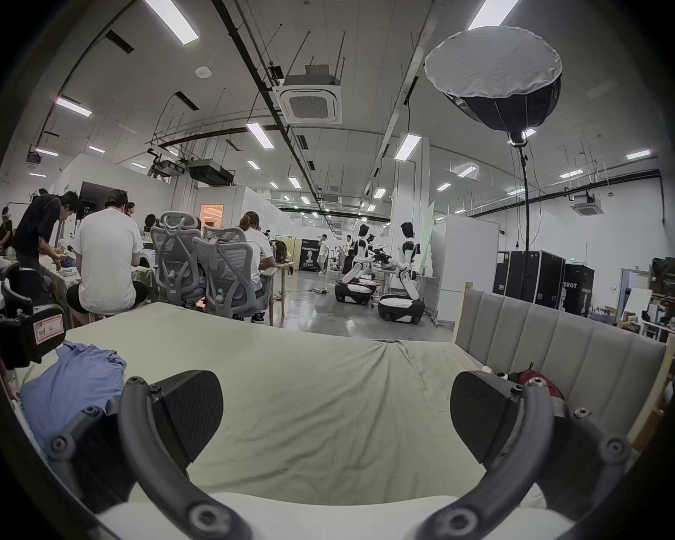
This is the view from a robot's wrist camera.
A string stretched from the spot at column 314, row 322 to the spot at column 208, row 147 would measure 7.33 meters.
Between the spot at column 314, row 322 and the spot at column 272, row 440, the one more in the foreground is the spot at column 272, row 440.
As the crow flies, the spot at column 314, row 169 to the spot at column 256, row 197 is 2.63 meters.
